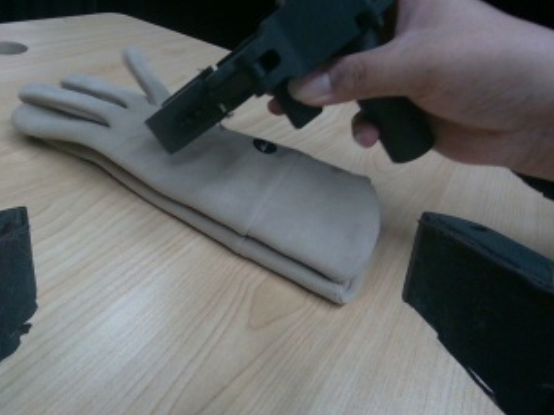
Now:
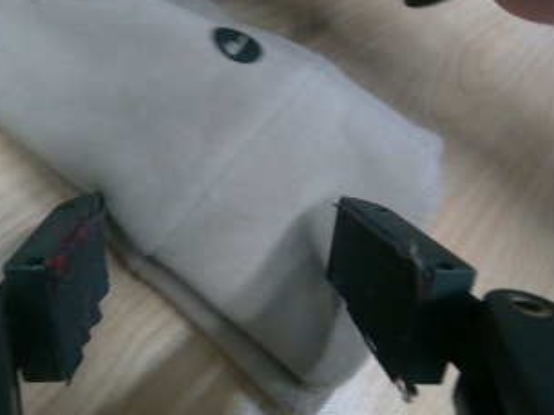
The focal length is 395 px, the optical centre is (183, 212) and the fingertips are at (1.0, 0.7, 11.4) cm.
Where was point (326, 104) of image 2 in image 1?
[309, 166]
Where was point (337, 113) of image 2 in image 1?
[316, 169]
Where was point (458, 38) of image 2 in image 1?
[369, 151]
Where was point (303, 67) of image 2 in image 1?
[295, 153]
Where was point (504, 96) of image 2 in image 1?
[406, 172]
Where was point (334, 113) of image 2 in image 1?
[314, 169]
